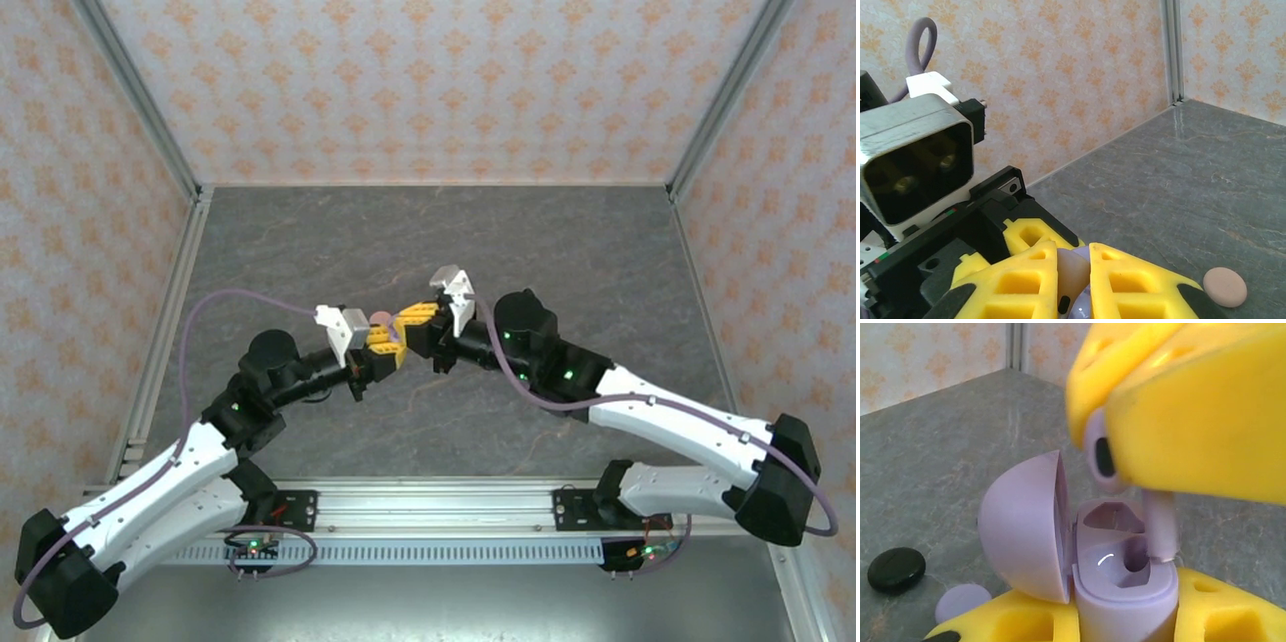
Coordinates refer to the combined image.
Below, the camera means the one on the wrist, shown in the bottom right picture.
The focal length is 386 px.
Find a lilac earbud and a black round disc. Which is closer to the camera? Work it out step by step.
Lilac earbud: pixel (1156, 525), depth ~ 7.1 cm
Black round disc: pixel (895, 569), depth ~ 36.3 cm
Depths: 7.1 < 36.3
Closer to the camera: lilac earbud
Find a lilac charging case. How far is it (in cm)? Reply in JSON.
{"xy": [1123, 600], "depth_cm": 6.5}
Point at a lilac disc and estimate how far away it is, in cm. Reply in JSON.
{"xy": [959, 604], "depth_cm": 34.4}
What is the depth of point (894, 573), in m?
0.36
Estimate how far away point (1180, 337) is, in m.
0.06
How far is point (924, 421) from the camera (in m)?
0.63
